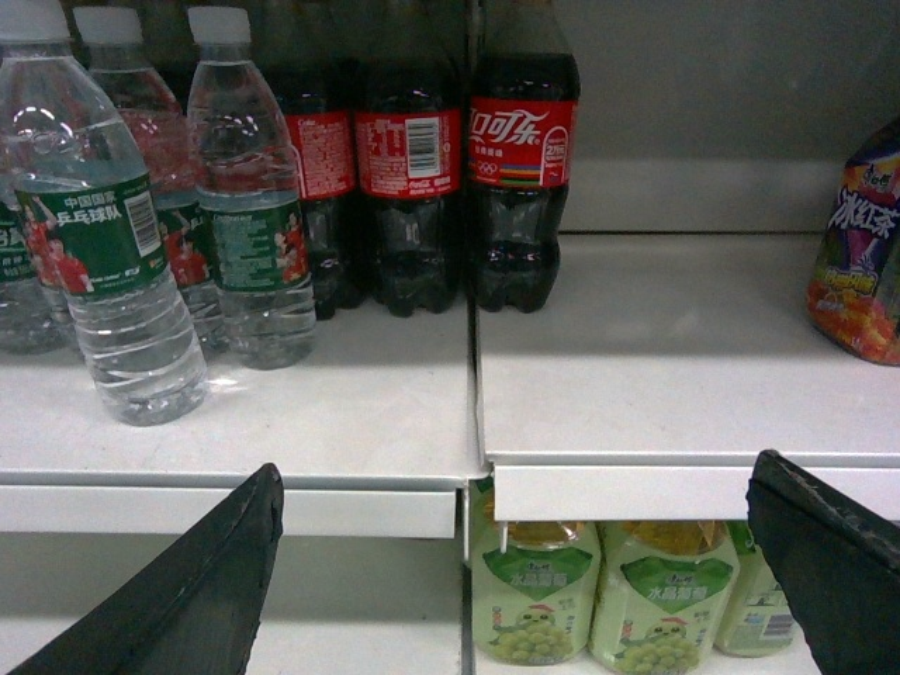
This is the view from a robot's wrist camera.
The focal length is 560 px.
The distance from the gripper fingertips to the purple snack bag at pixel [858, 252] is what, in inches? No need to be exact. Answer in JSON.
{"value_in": 16}
